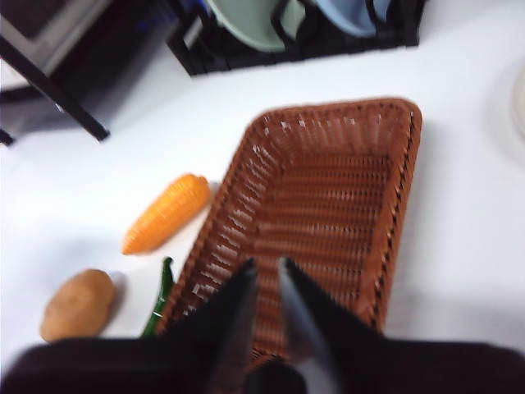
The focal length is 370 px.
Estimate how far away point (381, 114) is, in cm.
37.1
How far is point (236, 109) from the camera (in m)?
0.580
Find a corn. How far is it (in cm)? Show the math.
Location: (168, 212)
Endpoints: (122, 253), (206, 179)
Size in the image = √((206 - 122)² + (253 - 179)²) = 112 px
Real size ≈ 13.4 cm
Depth = focal length · real size / size in the image = 370 · 13.4 / 112 = 44.3 cm
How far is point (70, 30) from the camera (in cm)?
63.0
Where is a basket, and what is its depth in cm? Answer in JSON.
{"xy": [328, 213], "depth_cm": 39.0}
